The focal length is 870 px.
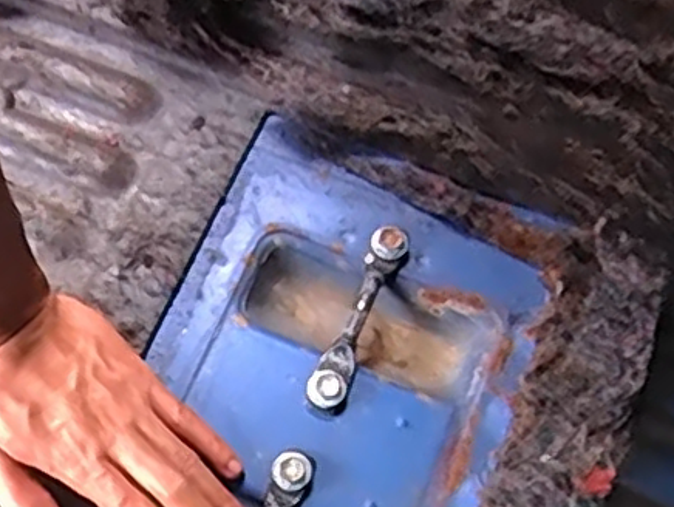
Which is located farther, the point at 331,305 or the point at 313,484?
the point at 331,305

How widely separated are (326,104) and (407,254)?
109 mm

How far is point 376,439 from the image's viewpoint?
0.495 metres

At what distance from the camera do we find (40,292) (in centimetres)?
47.2

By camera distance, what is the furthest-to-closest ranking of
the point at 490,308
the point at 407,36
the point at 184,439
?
1. the point at 407,36
2. the point at 490,308
3. the point at 184,439

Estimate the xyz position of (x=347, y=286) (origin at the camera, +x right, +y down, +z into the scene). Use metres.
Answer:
(0.006, 0.022, 0.548)

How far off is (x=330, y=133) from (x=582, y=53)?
0.561 feet

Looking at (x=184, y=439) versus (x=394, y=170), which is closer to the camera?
(x=184, y=439)

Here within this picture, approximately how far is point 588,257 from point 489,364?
86mm

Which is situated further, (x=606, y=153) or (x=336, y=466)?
(x=606, y=153)

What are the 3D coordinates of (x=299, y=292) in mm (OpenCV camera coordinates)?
(-25, 26, 555)

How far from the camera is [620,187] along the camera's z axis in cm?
55.5

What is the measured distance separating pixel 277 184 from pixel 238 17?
0.123m

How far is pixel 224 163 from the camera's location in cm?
55.7

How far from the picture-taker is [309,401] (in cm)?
49.8

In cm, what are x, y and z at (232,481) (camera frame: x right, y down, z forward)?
(-5.9, 12.8, 47.7)

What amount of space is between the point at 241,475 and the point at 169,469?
51 millimetres

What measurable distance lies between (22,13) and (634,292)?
1.411 ft

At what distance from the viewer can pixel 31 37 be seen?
0.586 meters

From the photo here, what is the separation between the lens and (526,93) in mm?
579

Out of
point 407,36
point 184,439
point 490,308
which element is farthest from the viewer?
point 407,36

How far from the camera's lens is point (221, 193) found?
54.9cm

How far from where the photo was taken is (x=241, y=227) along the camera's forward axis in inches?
21.41
